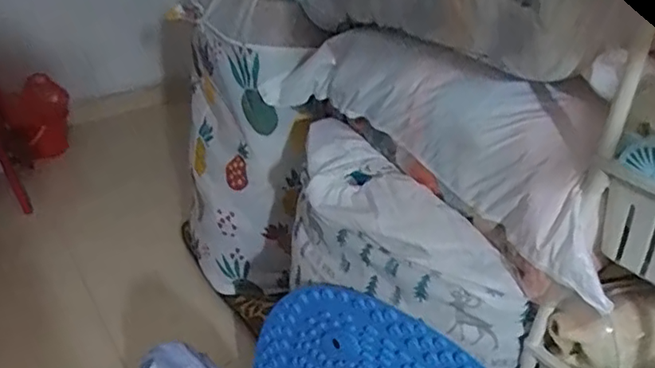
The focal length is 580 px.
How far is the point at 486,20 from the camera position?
66.2cm

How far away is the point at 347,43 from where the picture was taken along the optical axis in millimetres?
966

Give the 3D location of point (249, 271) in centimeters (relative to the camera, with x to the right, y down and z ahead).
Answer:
(-18.7, 21.0, 139.7)

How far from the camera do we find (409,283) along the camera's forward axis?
79.3 cm

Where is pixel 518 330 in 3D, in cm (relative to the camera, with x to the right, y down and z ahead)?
(24.8, 19.0, 75.1)

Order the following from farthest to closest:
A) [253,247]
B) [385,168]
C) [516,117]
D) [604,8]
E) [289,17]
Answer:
1. [253,247]
2. [289,17]
3. [385,168]
4. [516,117]
5. [604,8]

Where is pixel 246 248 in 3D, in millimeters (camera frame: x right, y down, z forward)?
(-190, 153, 1361)

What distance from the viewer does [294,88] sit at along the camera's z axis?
42.65 inches

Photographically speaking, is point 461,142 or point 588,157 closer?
point 588,157

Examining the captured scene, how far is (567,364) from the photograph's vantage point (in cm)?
73.8

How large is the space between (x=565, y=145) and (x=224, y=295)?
1.013 metres

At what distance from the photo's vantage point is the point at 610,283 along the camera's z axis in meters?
0.731

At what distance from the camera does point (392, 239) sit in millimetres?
753

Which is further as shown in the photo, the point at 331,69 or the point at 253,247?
the point at 253,247

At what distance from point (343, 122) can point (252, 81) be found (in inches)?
9.67

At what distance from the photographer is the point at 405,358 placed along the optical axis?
0.842 meters

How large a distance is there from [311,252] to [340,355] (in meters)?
0.173

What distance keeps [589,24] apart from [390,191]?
354 millimetres

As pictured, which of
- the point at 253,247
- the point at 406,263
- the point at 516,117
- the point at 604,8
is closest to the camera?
the point at 604,8

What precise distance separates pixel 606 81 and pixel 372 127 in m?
0.349

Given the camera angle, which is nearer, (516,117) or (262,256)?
(516,117)

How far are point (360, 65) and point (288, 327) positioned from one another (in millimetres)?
473

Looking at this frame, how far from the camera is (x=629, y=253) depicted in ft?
2.011
